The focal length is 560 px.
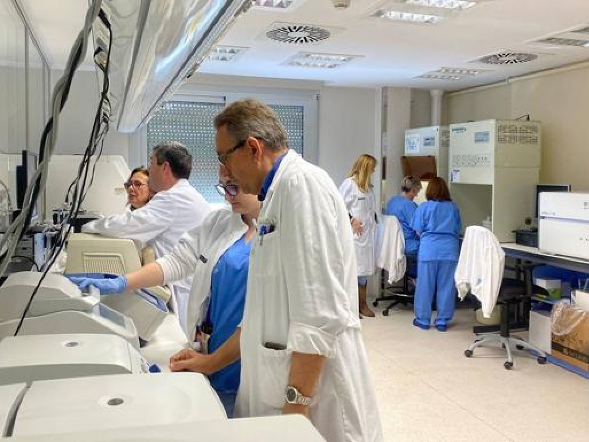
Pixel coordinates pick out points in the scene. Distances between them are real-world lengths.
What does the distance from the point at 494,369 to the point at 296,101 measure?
3.47 m

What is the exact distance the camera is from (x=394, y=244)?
5.67 metres

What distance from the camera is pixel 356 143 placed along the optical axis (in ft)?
21.0

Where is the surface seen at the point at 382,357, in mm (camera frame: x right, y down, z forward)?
(672, 1051, 4352)

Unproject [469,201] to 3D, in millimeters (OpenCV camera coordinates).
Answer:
(1848, -209, 6009)

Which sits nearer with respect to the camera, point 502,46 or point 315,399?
point 315,399

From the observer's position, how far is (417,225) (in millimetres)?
5335

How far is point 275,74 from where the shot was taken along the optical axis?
18.5ft

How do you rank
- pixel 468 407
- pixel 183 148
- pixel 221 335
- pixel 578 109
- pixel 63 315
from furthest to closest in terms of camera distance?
pixel 578 109
pixel 468 407
pixel 183 148
pixel 221 335
pixel 63 315

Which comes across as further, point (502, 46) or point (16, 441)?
point (502, 46)

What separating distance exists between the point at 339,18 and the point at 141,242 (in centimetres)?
187

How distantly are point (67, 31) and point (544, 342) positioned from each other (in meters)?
4.05

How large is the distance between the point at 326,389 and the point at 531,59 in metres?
4.27

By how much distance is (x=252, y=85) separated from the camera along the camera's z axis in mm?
5886

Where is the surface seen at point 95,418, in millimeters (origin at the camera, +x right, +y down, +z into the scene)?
(-264, 262, 739)

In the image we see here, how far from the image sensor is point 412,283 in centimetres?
619

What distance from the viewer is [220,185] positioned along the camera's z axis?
5.43ft

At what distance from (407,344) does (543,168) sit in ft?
7.35

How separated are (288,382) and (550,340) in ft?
12.1

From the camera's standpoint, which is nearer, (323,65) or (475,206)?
(323,65)

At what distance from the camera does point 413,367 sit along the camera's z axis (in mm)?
4163

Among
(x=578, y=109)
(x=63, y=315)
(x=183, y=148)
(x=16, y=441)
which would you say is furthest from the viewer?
(x=578, y=109)

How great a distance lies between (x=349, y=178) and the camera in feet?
18.4
